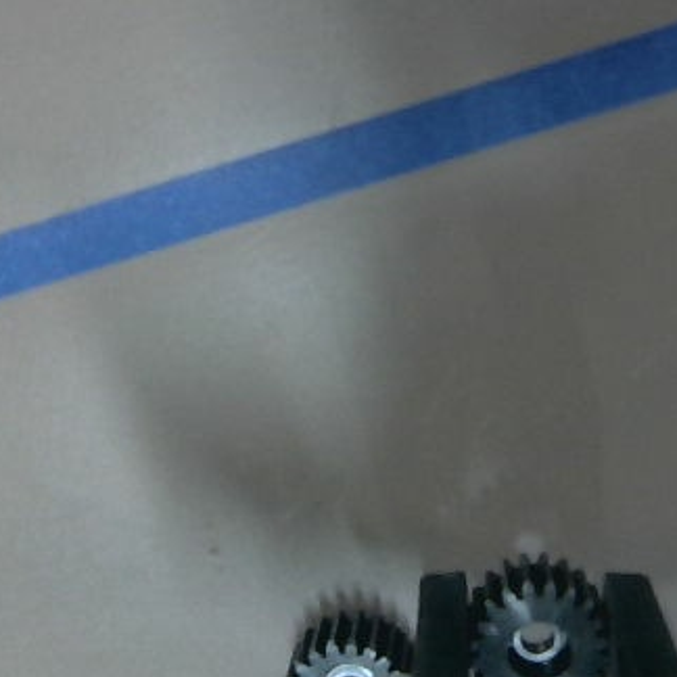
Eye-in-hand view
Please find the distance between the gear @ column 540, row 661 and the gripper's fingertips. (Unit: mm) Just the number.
10

